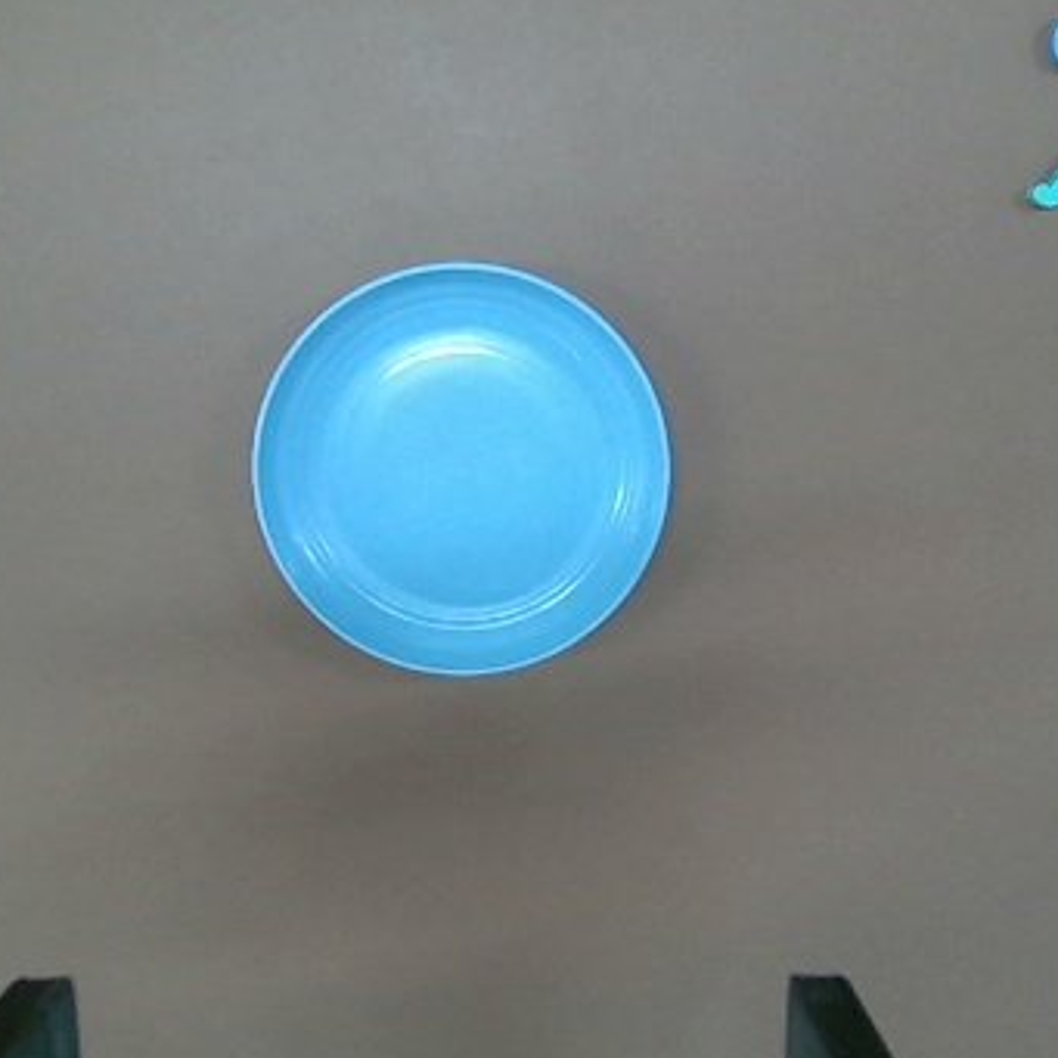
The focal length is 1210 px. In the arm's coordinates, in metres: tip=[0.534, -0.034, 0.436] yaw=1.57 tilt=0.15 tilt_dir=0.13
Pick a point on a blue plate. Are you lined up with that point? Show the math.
Blue plate: pixel (463, 463)
Spot straight below the gripper: (473, 469)
Offset right in the picture ≈ -0.004 m
Offset up in the picture ≈ 0.003 m
Picture right, in the arm's axes = (cos(yaw), sin(yaw)) = (cos(1.57), sin(1.57)) = (0.001, 1.000)
Picture up, in the arm's axes = (-sin(yaw), cos(yaw)) = (-1.000, 0.001)
Move = offset right · picture right + offset up · picture up = -0.004 · (0.001, 1.000) + 0.003 · (-1.000, 0.001) = (-0.003, -0.004) m
New position = tip + move = (0.534, -0.034) + (-0.003, -0.004) = (0.531, -0.038) m
Length of the move = √((-0.003)² + (-0.004)²) = 0.005 m
Lined up (within 0.02 m)? 0.005 < 0.02, so yes
